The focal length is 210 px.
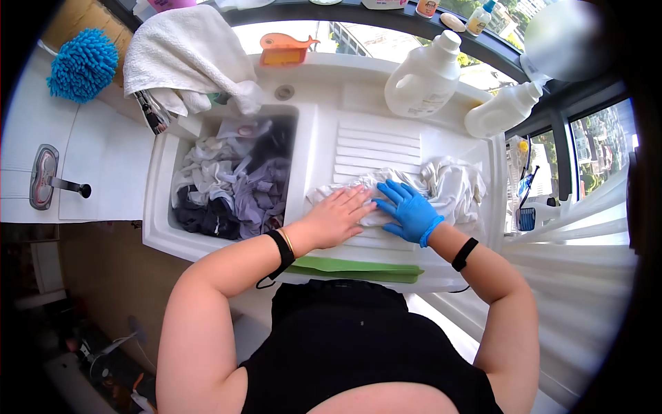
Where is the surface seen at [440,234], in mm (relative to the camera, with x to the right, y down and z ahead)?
(254, 71, 394)

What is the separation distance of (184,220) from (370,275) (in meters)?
0.594

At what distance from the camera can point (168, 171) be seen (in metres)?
0.590

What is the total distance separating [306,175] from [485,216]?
1.815 feet

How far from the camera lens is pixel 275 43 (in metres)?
0.434

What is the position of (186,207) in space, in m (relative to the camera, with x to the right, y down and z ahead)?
(-0.445, 0.022, 0.604)

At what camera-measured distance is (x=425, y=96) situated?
40.8cm

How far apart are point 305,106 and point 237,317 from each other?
1353mm

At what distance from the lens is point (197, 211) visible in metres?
0.599

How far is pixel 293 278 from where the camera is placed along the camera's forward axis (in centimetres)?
53.3

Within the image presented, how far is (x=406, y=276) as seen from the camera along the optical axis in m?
0.489

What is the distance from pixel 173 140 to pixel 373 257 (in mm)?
735

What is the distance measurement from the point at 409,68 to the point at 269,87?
1.331 feet

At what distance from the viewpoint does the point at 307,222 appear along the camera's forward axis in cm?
41.7

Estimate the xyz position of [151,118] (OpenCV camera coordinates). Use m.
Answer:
(-0.309, -0.150, 0.275)

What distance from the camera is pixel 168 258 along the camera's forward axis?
4.814ft

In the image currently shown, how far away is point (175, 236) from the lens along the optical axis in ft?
1.847

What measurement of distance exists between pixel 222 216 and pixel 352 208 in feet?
1.339
